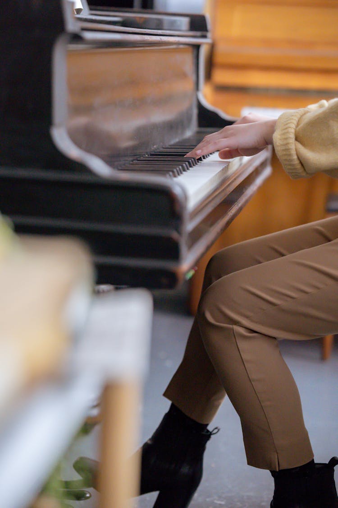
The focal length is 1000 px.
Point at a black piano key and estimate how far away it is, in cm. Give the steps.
Location: (162, 165)
Opposite edges: (123, 166), (188, 169)
Apparent span = sqrt((188 - 123)^2 + (169 - 166)^2) = 65 px
True span ≈ 9.8 cm
Depth = focal length * true span / apparent span = 1000 * 9.8 / 65 = 150.8 cm
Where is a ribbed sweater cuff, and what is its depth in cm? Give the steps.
Location: (289, 142)
Opposite edges: (286, 111), (292, 178)
Apparent span = sqrt((292 - 286)^2 + (178 - 111)^2) = 67 px
True span ≈ 9.8 cm
Depth = focal length * true span / apparent span = 1000 * 9.8 / 67 = 146.3 cm
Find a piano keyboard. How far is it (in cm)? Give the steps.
Location: (188, 167)
Opposite edges: (122, 166), (232, 172)
Apparent span = sqrt((232 - 122)^2 + (172 - 166)^2) = 110 px
True span ≈ 17.0 cm
Depth = focal length * true span / apparent span = 1000 * 17.0 / 110 = 154.5 cm
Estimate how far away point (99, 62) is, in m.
1.498
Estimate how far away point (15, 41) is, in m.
1.276
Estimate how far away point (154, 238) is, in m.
1.242
